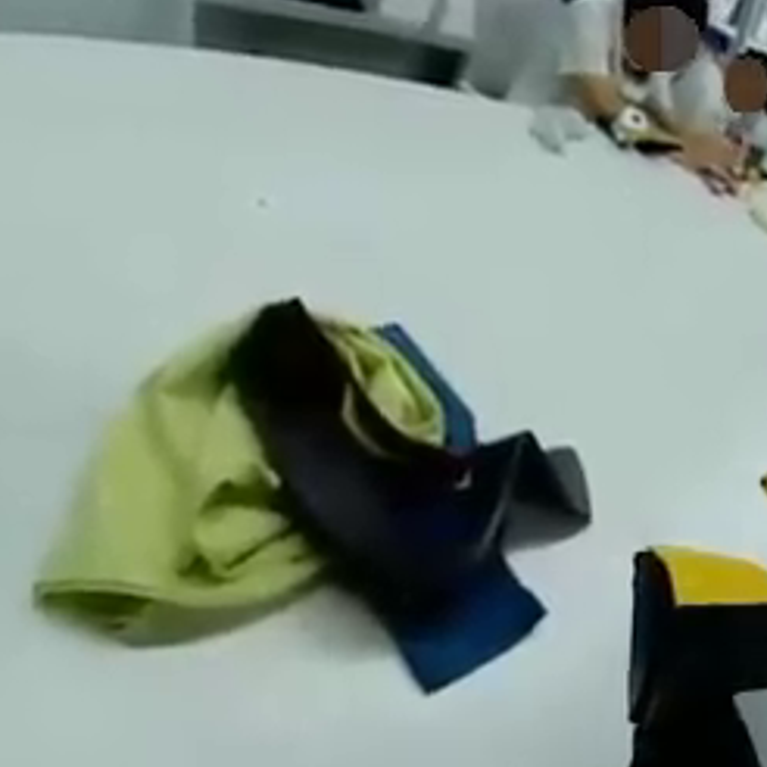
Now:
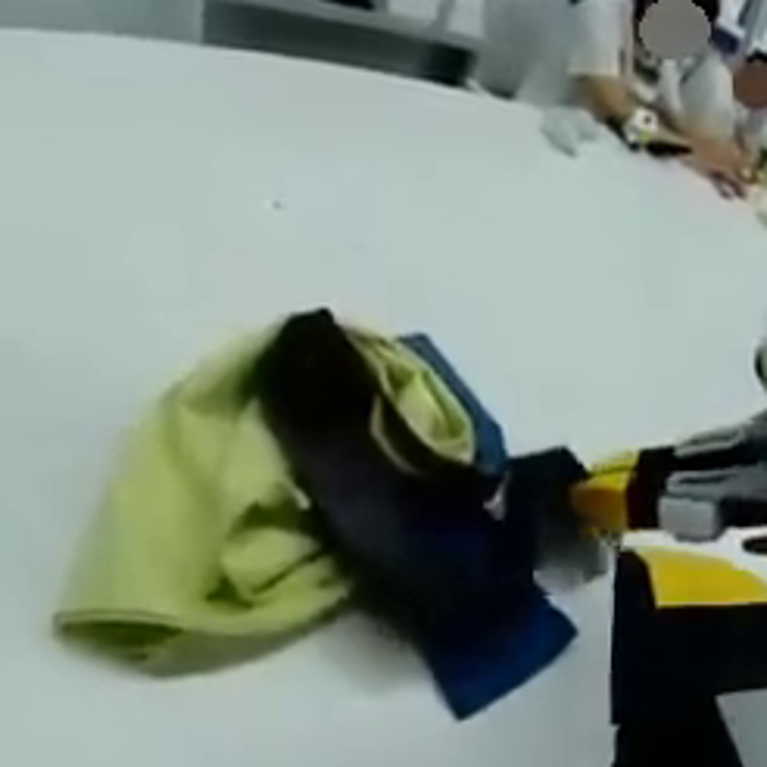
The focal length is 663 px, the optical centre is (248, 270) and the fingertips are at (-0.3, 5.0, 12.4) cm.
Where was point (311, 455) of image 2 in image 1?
[284, 438]
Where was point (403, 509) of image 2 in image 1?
[373, 490]
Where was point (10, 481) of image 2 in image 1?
out of view
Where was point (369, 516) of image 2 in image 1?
[339, 495]
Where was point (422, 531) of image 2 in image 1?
[391, 511]
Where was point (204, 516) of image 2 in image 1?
[178, 494]
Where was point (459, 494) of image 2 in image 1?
[429, 476]
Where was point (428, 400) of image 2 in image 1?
[399, 387]
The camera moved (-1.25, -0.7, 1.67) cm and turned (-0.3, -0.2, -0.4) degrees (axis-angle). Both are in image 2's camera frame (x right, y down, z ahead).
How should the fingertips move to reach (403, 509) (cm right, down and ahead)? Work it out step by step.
Same point in image 1: (373, 490)
Lens distortion: too large to triangulate
Depth by eye ~ 30.8 cm
Right of the camera ~ 7.7 cm
Down from the camera ~ 11.9 cm
From the fingertips = (right, down, depth) - fingertips = (7.7, 11.9, 30.8) - (-0.3, 5.0, 12.4) = (8.0, 6.9, 18.4) cm
Between the fingers? no
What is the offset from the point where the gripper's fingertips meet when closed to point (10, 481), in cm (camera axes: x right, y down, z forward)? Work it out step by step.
Same point in image 1: out of view, so can't triangulate
Depth by eye ~ 30.9 cm
Right of the camera ~ -12.1 cm
Down from the camera ~ 10.7 cm
From the fingertips = (right, down, depth) - fingertips = (-12.1, 10.7, 30.9) - (-0.3, 5.0, 12.4) = (-11.8, 5.7, 18.5) cm
Between the fingers? no
